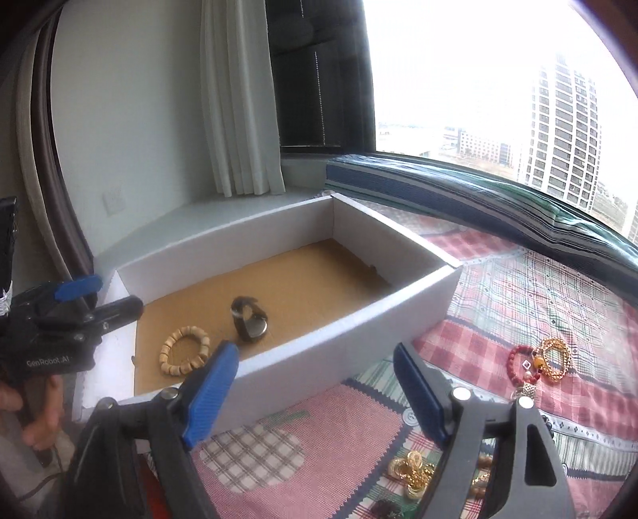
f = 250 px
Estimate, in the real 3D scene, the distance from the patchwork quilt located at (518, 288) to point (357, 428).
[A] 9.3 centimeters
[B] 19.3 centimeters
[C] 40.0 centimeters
C

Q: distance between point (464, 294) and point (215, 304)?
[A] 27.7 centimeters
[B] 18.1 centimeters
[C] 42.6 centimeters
C

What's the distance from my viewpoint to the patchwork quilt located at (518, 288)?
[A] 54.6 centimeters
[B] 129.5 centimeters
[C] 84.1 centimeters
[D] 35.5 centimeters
D

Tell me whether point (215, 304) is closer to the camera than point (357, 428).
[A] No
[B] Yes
A

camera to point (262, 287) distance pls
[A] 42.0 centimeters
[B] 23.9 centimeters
A

